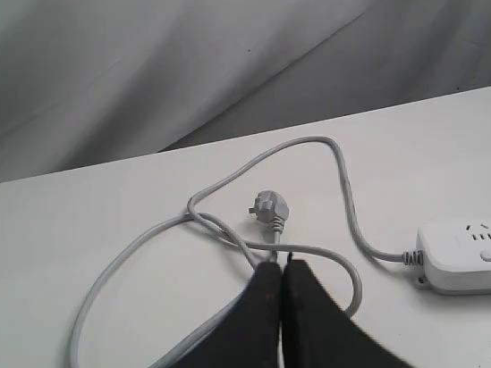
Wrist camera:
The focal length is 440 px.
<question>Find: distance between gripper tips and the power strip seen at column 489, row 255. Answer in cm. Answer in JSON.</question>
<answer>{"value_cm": 28.3}</answer>
